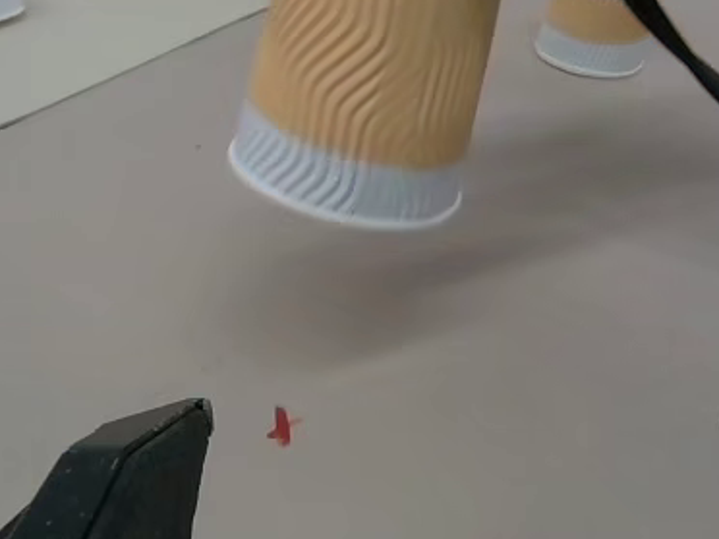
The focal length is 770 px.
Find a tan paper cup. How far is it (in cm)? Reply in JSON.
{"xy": [360, 107], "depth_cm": 21.3}
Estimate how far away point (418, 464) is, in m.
0.242
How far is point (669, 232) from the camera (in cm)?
35.1
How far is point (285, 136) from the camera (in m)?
0.222
